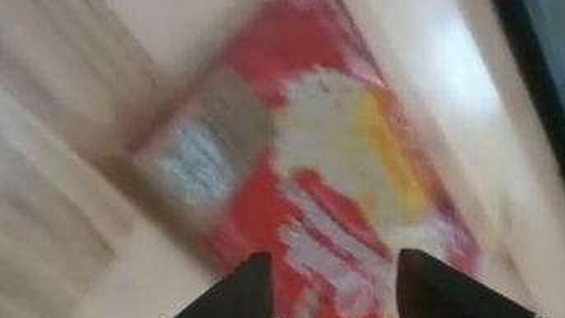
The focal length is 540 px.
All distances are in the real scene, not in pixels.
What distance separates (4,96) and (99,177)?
0.101ft

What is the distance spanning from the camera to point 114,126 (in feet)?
0.487

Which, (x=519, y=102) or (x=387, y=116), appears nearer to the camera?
(x=387, y=116)

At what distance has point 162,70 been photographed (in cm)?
15.9

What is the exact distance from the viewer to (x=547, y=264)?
1.201ft

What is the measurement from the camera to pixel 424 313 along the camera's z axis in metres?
0.088

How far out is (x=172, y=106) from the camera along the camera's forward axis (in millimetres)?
160

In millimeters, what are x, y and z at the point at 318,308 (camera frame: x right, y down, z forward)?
(13, 55, 192)

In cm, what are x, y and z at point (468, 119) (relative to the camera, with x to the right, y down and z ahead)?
(10.1, -2.1, 28.7)

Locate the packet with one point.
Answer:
(331, 272)

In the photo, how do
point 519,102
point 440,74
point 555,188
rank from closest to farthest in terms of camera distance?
point 440,74 < point 519,102 < point 555,188

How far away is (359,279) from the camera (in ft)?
0.680

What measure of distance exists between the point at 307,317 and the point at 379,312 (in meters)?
0.041

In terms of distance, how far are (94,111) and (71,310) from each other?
2.09 inches

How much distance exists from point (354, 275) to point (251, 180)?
6.3 centimetres

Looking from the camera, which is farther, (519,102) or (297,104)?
(519,102)

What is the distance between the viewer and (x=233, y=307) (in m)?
0.077

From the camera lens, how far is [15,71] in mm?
131
